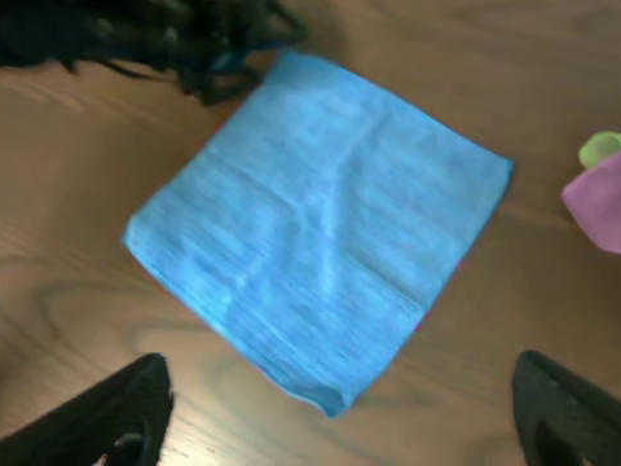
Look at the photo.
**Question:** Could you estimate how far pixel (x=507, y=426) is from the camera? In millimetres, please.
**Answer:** 331 mm

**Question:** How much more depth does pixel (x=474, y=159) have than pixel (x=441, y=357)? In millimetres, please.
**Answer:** 56 mm

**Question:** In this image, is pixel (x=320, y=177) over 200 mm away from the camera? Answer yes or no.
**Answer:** Yes

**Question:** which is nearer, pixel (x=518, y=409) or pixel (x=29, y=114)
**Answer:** Pixel (x=518, y=409)

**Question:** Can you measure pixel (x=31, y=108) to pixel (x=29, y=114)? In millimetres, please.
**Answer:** 9 mm

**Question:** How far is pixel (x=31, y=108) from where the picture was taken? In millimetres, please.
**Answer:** 539 mm

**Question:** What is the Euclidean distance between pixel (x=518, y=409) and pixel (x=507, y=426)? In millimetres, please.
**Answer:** 291 mm

